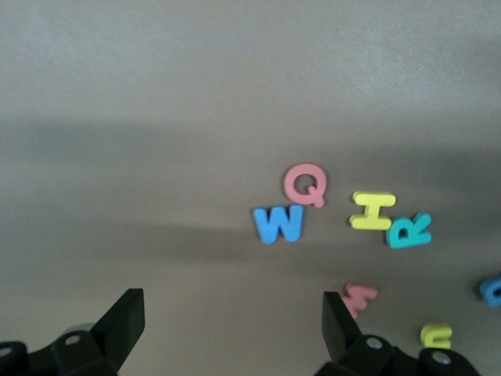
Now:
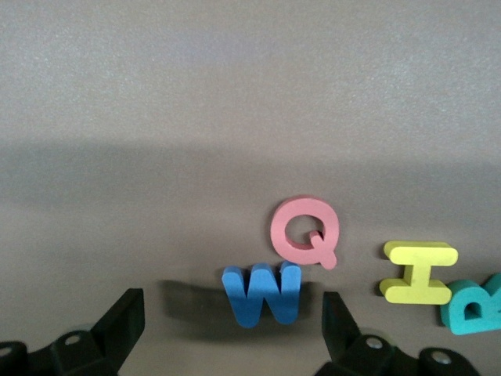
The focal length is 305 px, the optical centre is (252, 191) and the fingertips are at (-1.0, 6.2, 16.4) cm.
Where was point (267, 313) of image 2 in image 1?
[280, 235]
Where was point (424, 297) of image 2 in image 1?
[375, 225]
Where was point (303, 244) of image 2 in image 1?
[304, 192]
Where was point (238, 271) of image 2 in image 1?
[263, 209]
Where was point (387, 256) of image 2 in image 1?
[354, 200]
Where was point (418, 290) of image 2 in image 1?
[371, 221]
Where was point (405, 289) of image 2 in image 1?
[364, 220]
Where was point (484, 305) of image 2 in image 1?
[410, 230]
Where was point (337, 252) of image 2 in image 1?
[324, 197]
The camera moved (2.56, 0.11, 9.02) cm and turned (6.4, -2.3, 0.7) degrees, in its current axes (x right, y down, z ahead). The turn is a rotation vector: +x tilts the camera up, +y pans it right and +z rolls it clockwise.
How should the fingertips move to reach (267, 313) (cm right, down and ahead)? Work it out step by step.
In image 1: (280, 235)
Lens distortion: small
Corrected for the turn = (280, 235) rotated by (-6.4, 2.3, -0.7) degrees = (294, 270)
Shift in y = 270 - 313 = -43 px
Pixels from centre = 270 - 191 = 79 px
Depth = (focal length · move down - pixels from centre · move ahead) / shift = (305 · 0.11 - 79 · 9.02) / (-43) = (33.55 - 712.58) / (-43) = -679.03 / (-43) = 15.8 cm
Right of the camera = (x - centre x) · depth / focal length = (267 - 252) · 15.8 / 305 = 0.8 cm
Down from the camera = (y - centre y) · depth / focal length = (313 - 191) · 15.8 / 305 = 6.3 cm
From the fingertips = (right, down, depth) - fingertips = (0.8, 6.3, 15.8) - (-1.0, 6.2, 16.4) = (1.8, 0.1, -0.6) cm
Between the fingers? yes
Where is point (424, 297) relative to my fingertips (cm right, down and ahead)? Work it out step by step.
In image 1: (375, 225)
Lens distortion: small
Corrected for the turn = (375, 225) rotated by (-6.4, 2.3, -0.7) degrees = (393, 259)
Shift in y = 259 - 297 = -38 px
Pixels from centre = 259 - 191 = 68 px
Depth = (focal length · move down - pixels from centre · move ahead) / shift = (305 · 0.11 - 68 · 9.02) / (-38) = (33.55 - 613.36) / (-38) = -579.81 / (-38) = 15.3 cm
Right of the camera = (x - centre x) · depth / focal length = (424 - 252) · 15.3 / 305 = 8.6 cm
Down from the camera = (y - centre y) · depth / focal length = (297 - 191) · 15.3 / 305 = 5.3 cm
From the fingertips = (right, down, depth) - fingertips = (8.6, 5.3, 15.3) - (-1.0, 6.2, 16.4) = (9.6, -0.9, -1.1) cm
Between the fingers? no
